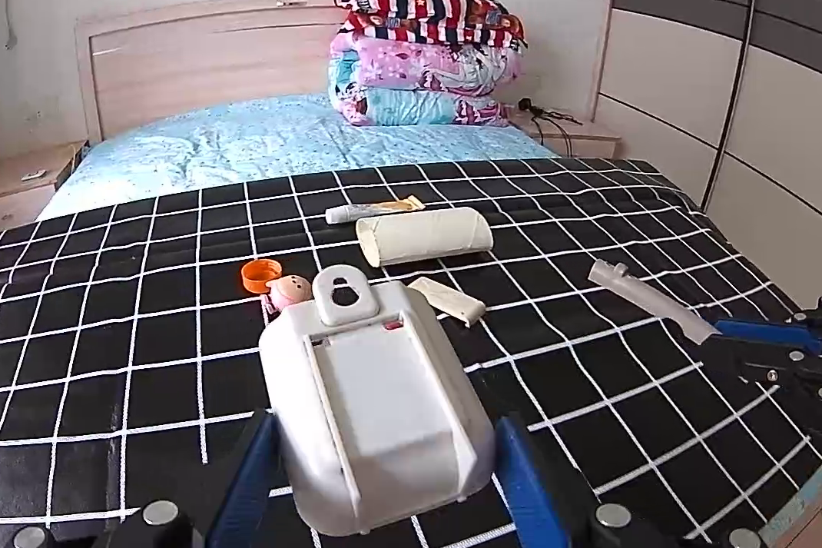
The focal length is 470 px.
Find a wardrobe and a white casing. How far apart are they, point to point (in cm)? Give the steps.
Wardrobe: at (756, 75), depth ≈ 123.8 cm
White casing: at (384, 426), depth ≈ 10.6 cm
Difference across the image ≈ 170.1 cm
Depth difference = 123.8 - 10.6 = 113.2 cm
Straight-line distance = sqrt(difference across the image^2 + depth difference^2) = sqrt(170.1^2 + 113.2^2) = 204.3 cm
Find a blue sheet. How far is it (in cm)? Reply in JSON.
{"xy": [295, 134], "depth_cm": 140.7}
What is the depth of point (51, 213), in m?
1.06
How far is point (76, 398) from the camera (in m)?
0.25
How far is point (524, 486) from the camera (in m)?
0.09
